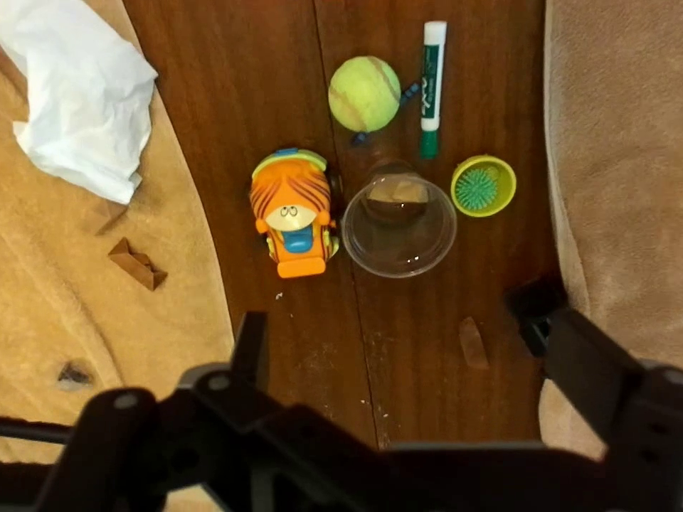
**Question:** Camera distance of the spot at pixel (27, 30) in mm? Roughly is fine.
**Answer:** 411 millimetres

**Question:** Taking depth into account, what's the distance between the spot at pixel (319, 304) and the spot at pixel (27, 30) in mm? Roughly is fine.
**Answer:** 387 millimetres

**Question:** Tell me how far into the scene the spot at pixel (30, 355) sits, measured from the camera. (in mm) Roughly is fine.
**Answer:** 655 millimetres

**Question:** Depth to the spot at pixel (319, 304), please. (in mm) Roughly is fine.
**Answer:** 612 millimetres

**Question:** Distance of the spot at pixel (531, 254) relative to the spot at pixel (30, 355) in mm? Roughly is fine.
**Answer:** 626 millimetres

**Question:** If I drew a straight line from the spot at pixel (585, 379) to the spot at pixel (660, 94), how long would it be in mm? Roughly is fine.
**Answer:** 438 millimetres

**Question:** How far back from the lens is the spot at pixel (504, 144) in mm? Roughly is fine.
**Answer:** 513 millimetres

